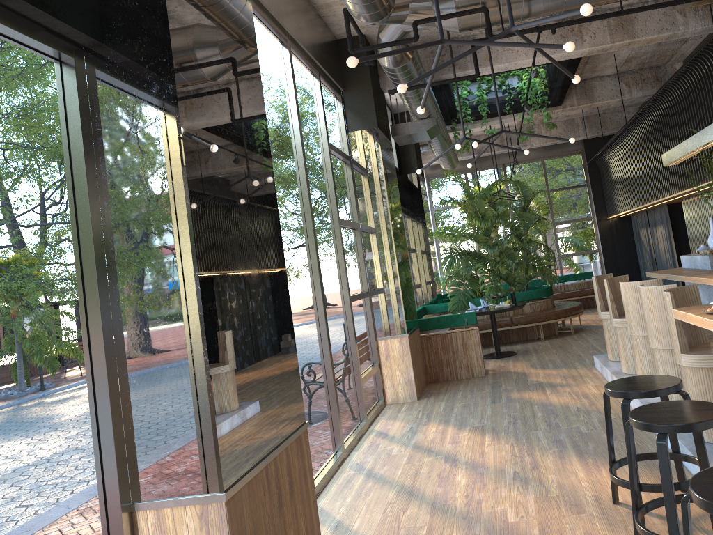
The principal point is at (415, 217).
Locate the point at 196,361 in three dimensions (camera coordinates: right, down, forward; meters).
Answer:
(-0.85, 0.56, 2.40)

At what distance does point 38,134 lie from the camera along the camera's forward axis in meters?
2.29

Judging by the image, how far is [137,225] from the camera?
2471mm

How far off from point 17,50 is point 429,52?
636cm

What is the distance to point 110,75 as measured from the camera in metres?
2.53

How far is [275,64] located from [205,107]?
271 centimetres

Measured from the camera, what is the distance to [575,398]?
6186mm

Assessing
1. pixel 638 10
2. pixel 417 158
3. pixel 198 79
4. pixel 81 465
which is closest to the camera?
pixel 81 465

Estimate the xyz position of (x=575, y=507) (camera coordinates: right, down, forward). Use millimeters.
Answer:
(939, 1693, 3617)

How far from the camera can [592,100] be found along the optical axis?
11115 mm

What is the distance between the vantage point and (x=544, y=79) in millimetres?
9660

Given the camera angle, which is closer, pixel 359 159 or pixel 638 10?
pixel 638 10

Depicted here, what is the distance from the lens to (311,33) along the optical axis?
6.34 m

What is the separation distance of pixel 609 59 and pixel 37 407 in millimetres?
9785

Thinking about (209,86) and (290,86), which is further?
(290,86)

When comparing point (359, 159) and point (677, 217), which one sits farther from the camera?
point (677, 217)

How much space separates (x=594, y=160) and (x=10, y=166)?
14.1 metres

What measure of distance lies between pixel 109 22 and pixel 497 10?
11.5 ft

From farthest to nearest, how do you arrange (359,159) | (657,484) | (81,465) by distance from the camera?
(359,159) > (657,484) > (81,465)

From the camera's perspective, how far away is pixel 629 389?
336 centimetres

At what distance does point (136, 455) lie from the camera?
7.90ft

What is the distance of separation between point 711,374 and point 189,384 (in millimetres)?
3134

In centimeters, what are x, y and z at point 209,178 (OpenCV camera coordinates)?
(-89, -17, 265)
